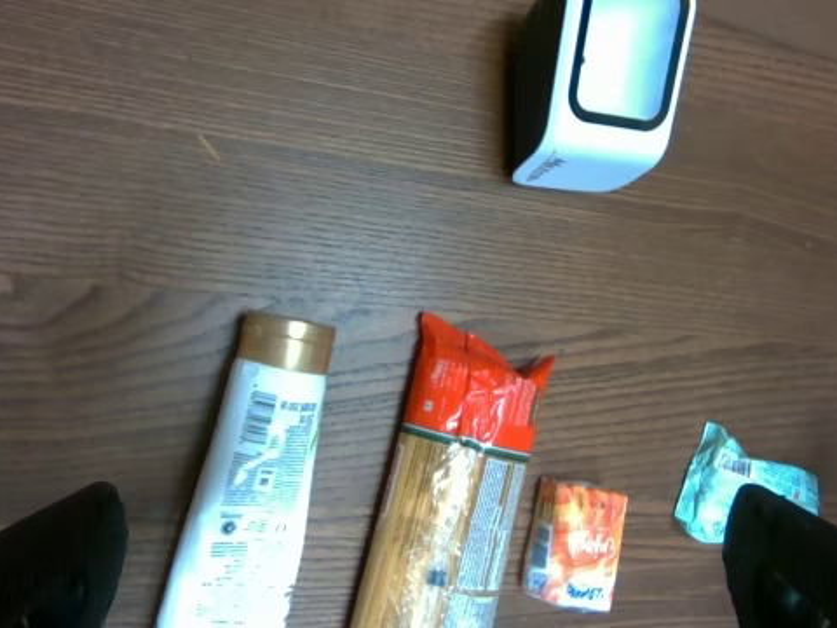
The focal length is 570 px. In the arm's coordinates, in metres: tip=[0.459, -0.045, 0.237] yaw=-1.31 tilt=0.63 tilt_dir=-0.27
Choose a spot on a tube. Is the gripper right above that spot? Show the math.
Tube: at (238, 555)
Going straight down, the gripper lands at: (274, 412)
Gap right in the picture ≈ -0.014 m
Gap up in the picture ≈ -0.072 m
Picture right, in the arm's axes = (cos(yaw), sin(yaw)) = (cos(-1.31), sin(-1.31)) = (0.258, -0.966)
Picture up, in the arm's axes = (-sin(yaw), cos(yaw)) = (0.966, 0.258)
Move = gap right × picture right + gap up × picture up = -0.014 × (0.258, -0.966) + (-0.072) × (0.966, 0.258) = (-0.073, -0.005) m
New position = tip + move = (0.459, -0.045) + (-0.073, -0.005) = (0.386, -0.050) m
Length of the move = √((-0.073)² + (-0.005)²) = 0.073 m
Lined up (within 0.02 m)? 0.073 ≥ 0.02, so no
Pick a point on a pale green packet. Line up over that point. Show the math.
Pale green packet: at (722, 470)
Going straight down, the gripper lands at: (274, 412)
Gap right in the picture ≈ 0.342 m
Gap up in the picture ≈ -0.055 m
Picture right, in the arm's axes = (cos(yaw), sin(yaw)) = (cos(-1.31), sin(-1.31)) = (0.258, -0.966)
Picture up, in the arm's axes = (-sin(yaw), cos(yaw)) = (0.966, 0.258)
Move = gap right × picture right + gap up × picture up = 0.342 × (0.258, -0.966) + (-0.055) × (0.966, 0.258) = (0.035, -0.345) m
New position = tip + move = (0.459, -0.045) + (0.035, -0.345) = (0.494, -0.390) m
Length of the move = √(0.035² + (-0.345)²) = 0.347 m
Lined up to begin with (within 0.02 m)? 0.347 ≥ 0.02, so no
